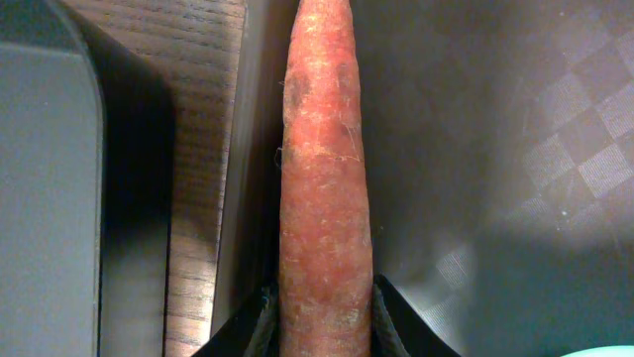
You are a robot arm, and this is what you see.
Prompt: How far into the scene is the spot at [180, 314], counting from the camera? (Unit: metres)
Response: approximately 0.105 m

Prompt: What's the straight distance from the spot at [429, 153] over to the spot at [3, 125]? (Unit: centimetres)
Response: approximately 12.6 cm

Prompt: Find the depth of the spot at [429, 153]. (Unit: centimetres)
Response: approximately 9.3 cm

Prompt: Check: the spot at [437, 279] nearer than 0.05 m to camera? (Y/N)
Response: N

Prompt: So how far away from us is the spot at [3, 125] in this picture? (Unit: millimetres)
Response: approximately 94 mm

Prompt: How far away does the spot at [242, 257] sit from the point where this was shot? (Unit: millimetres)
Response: approximately 92 mm

